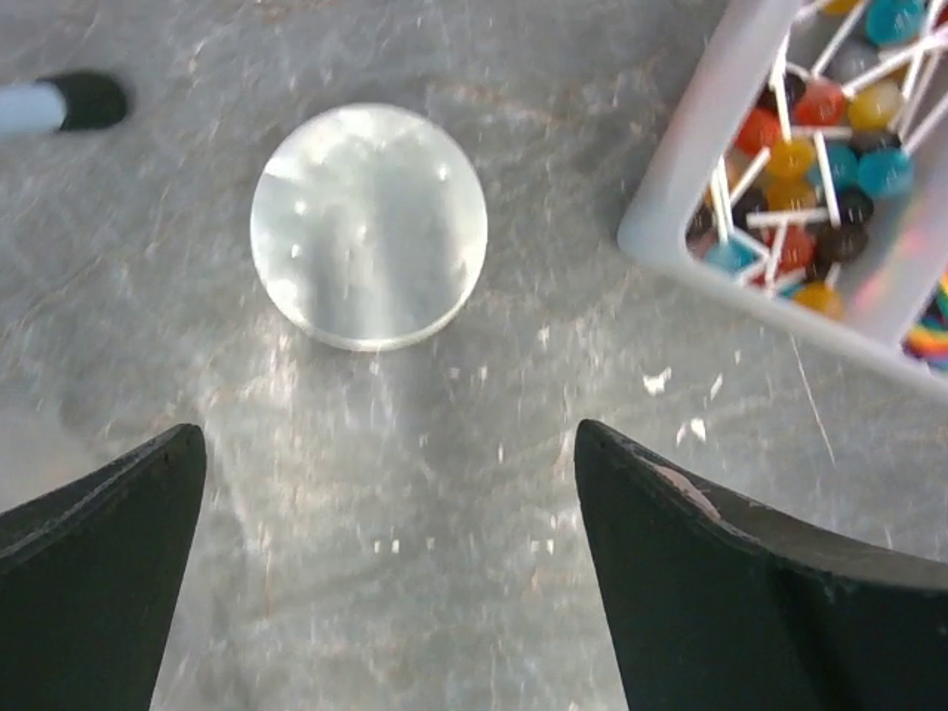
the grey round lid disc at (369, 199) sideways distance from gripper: left by 0.6 centimeters
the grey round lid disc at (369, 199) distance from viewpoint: 21.9 centimeters
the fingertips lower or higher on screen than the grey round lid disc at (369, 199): lower
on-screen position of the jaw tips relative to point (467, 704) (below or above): above
